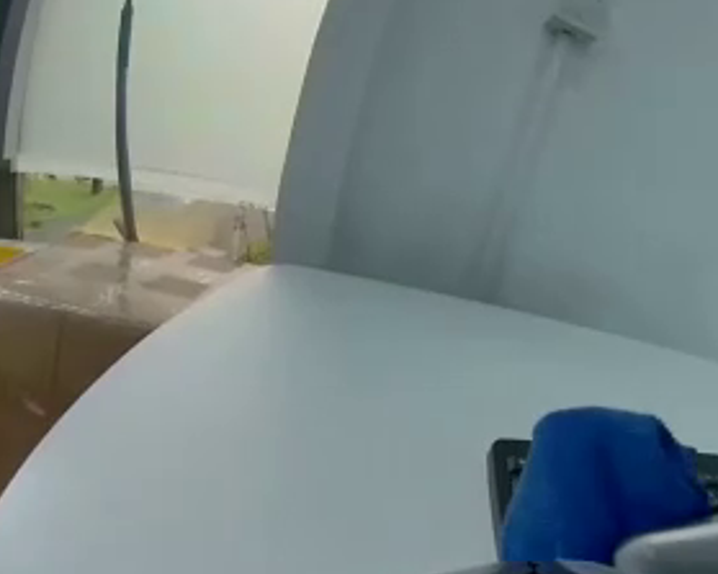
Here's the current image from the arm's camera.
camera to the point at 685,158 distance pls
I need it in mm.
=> That's 561mm.
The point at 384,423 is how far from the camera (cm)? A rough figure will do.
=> The point at 384,423 sits about 25cm away.
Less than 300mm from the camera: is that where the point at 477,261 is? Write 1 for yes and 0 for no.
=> 0
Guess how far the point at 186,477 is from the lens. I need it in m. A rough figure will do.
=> That's 0.19m.
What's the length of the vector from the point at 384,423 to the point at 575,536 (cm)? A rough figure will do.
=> About 18cm apart.
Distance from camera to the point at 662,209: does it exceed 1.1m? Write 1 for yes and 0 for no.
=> 0
